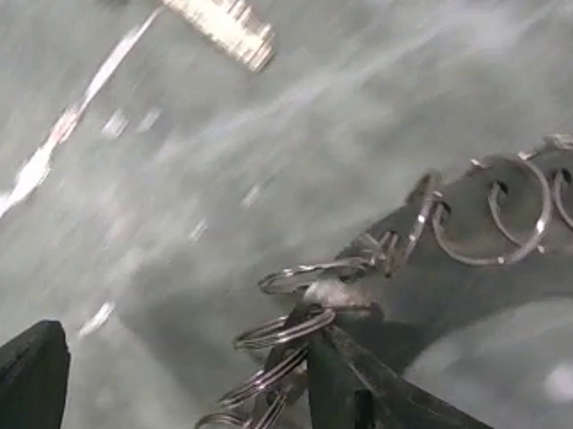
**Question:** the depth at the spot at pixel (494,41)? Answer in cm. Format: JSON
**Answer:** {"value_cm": 14.1}

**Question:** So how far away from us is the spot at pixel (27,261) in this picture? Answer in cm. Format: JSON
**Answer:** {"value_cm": 16.6}

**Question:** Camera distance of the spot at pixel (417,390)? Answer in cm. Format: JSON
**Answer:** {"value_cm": 10.2}

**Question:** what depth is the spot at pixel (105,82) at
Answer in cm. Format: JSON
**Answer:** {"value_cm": 15.6}

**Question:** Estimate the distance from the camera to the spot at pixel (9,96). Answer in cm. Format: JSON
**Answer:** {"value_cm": 16.0}

